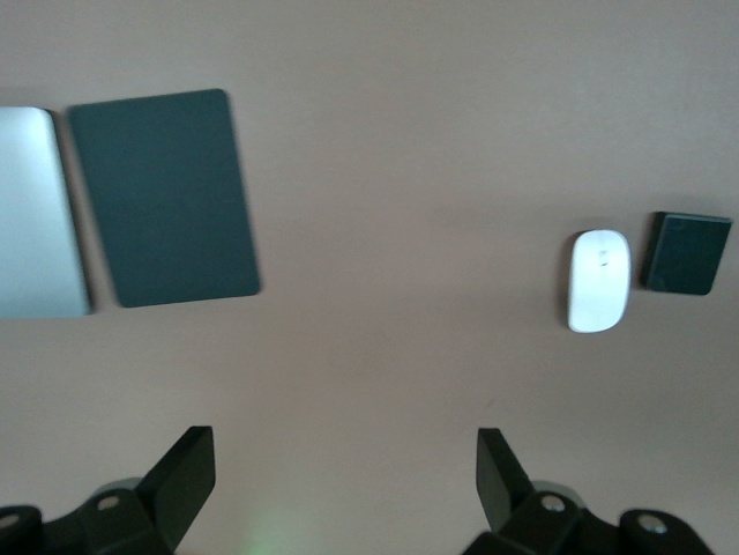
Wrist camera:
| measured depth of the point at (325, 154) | 445 mm. |
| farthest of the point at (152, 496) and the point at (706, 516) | The point at (706, 516). |
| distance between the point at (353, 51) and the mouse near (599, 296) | 349 mm. |
